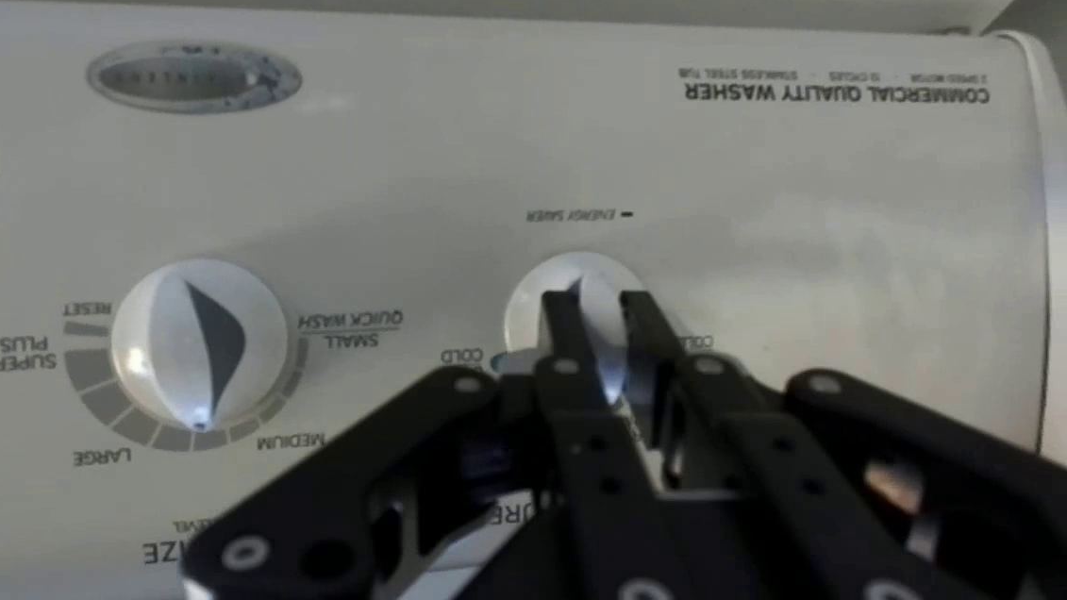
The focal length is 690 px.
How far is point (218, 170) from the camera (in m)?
0.169
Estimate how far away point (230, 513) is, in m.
0.089
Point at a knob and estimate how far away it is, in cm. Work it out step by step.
Position in the image: (201, 325)
Opposite edges: (133, 287), (265, 397)
Span in pixels = √((265 - 133)² + (397 - 287)²) = 172 px
Physical span ≈ 3.9 cm
Distance = focal length × physical span / span in pixels = 690 × 3.9 / 172 = 15.6 cm
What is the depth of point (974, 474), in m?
0.097
